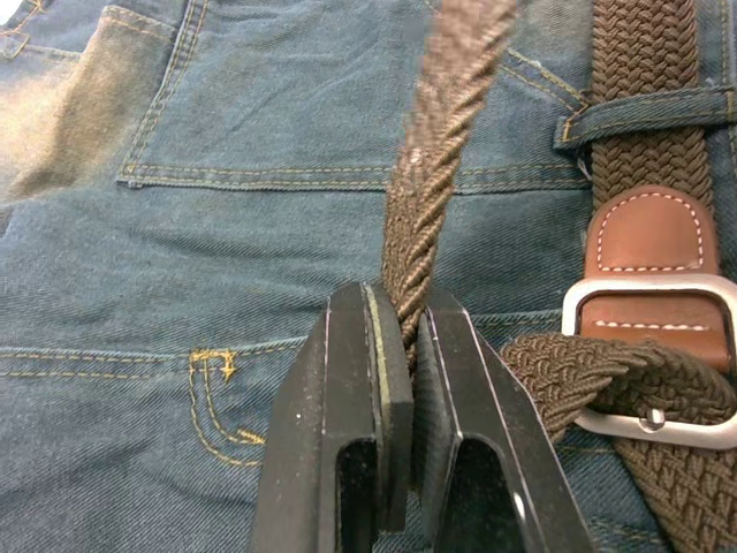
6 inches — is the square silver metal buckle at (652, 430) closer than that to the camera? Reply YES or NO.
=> YES
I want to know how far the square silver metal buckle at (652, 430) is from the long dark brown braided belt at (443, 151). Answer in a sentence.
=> I get 3.1 inches.
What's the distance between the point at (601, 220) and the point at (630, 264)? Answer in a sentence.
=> That's roughly 0.6 inches.
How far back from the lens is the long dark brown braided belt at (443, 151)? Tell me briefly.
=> Maybe 2.9 inches.
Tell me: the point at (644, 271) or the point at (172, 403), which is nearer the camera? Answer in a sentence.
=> That would be the point at (644, 271).
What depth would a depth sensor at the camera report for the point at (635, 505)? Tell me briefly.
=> Around 4.1 inches.
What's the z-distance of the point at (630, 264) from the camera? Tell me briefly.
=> Roughly 4.8 inches from the viewpoint.
